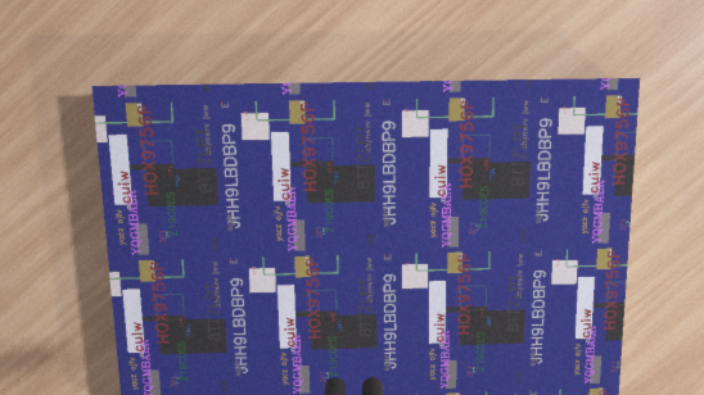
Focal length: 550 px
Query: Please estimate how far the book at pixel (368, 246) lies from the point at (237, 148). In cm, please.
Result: 7.4 centimeters
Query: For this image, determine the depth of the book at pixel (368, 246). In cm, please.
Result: 25.5 centimeters
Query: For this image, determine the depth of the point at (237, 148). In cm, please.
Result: 24.6 centimeters
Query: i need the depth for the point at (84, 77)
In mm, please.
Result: 256 millimeters
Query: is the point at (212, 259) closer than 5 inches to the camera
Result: no
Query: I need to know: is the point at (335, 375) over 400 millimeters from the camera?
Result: no
